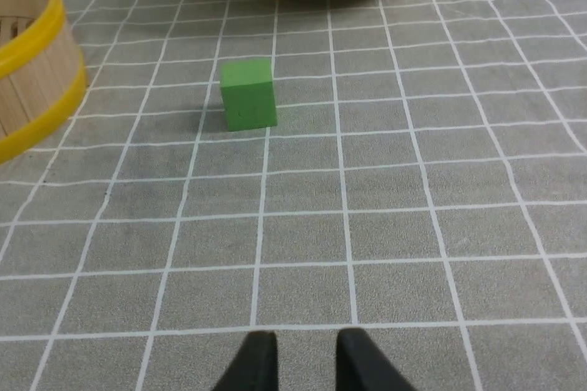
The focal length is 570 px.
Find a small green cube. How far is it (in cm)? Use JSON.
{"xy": [245, 81], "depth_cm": 37.1}
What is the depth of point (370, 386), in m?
0.090
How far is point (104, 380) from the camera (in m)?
0.253
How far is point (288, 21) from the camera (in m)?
0.512
